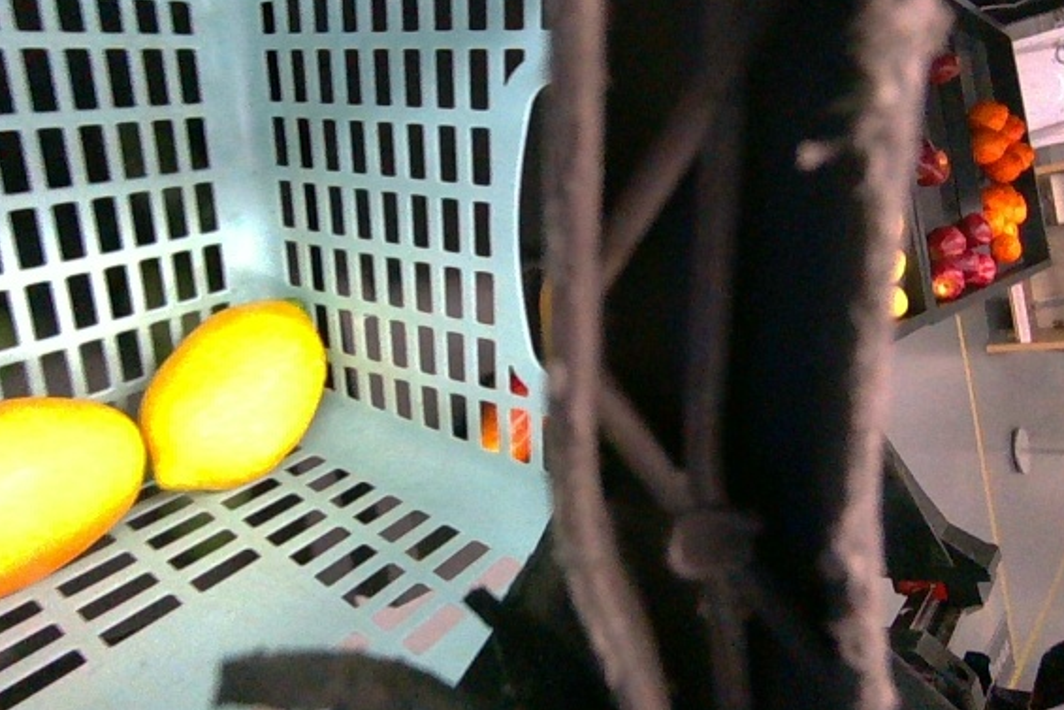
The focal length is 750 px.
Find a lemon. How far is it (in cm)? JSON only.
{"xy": [236, 394], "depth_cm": 28.7}
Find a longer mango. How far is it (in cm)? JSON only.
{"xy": [32, 486], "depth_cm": 23.8}
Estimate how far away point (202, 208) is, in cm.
31.4
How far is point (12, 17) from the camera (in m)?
0.249
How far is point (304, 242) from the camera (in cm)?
32.4
